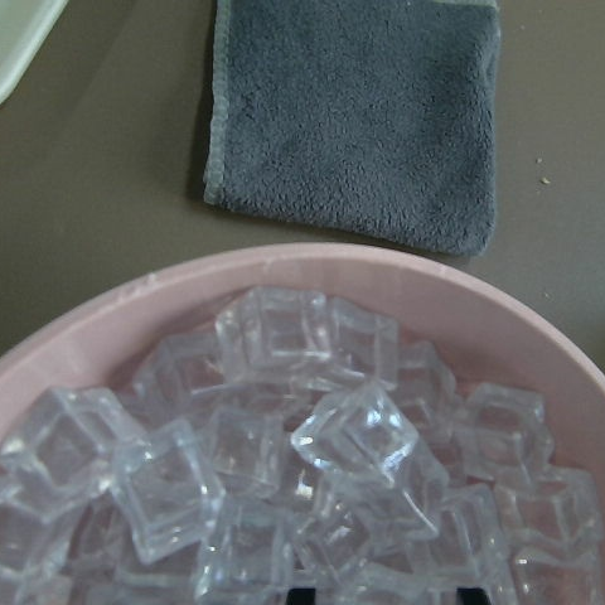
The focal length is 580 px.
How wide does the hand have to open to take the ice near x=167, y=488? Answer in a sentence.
It's about 23 millimeters across.
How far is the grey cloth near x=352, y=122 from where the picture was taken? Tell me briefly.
Close to 240 millimeters.
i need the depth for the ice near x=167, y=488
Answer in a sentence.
I'd say 147 millimeters.
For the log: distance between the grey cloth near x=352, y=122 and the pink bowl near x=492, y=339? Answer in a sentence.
The distance is about 119 millimeters.
